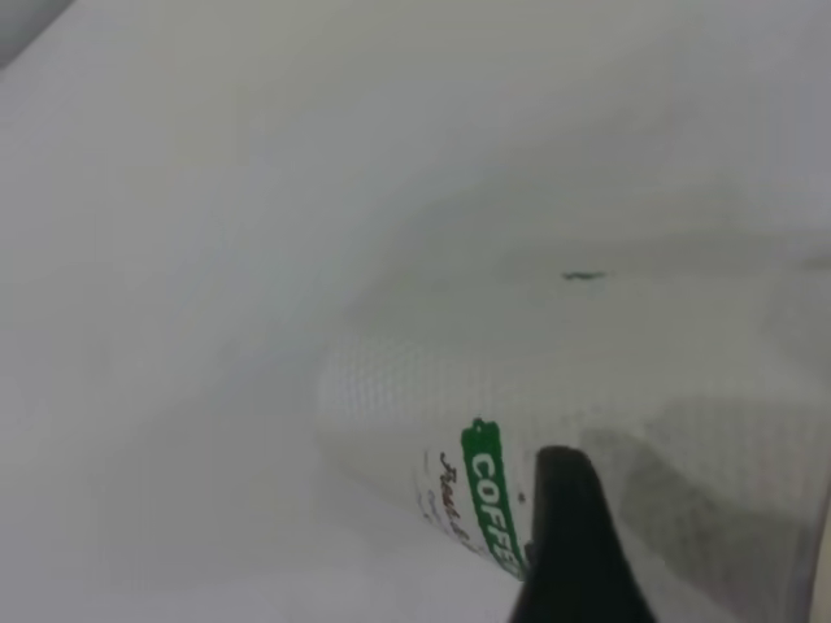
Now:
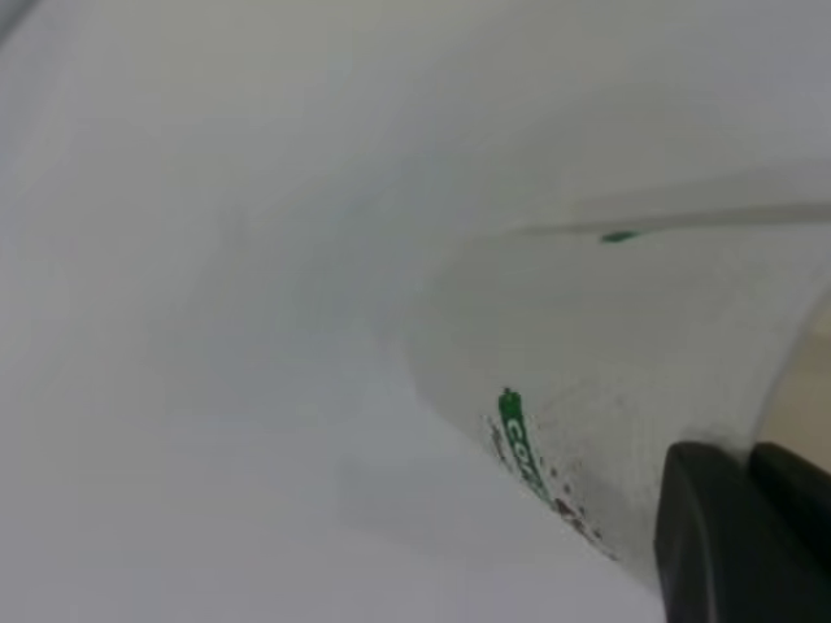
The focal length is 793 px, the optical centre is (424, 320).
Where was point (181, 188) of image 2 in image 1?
[43, 319]
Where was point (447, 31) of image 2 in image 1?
[298, 190]
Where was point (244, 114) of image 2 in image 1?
[110, 252]
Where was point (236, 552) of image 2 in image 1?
out of view
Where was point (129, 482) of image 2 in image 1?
out of view
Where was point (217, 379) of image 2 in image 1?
[56, 519]
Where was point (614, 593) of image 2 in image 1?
out of view
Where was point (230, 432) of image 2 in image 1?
[63, 578]
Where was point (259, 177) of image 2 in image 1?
[117, 313]
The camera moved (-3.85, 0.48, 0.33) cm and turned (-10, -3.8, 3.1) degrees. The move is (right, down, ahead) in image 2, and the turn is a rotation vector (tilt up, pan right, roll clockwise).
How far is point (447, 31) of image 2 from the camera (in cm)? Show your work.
In image 1: (298, 190)
Lens distortion: small
With the camera's turn undone = (298, 190) rotated by (10, 3.8, -3.1) degrees = (336, 50)
Disparity in x = 336 - 447 = -111 px
Pixels from centre = 336 - 424 = -88 px
Depth = (focal length * move right - pixels from centre * move ahead) / disparity = (793 * (-3.85) - (-88) * 0.33) / (-111) = (-3053.05 - (-29.04)) / (-111) = -3024.01 / (-111) = 27.2 cm
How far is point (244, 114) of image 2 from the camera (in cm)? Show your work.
In image 1: (110, 252)
Lens distortion: small
With the camera's turn undone = (110, 252) rotated by (10, 3.8, -3.1) degrees = (155, 128)
Disparity in x = 155 - 244 = -89 px
Pixels from centre = 155 - 424 = -269 px
Depth = (focal length * move right - pixels from centre * move ahead) / disparity = (793 * (-3.85) - (-269) * 0.33) / (-89) = (-3053.05 - (-88.77)) / (-89) = -2964.28 / (-89) = 33.3 cm
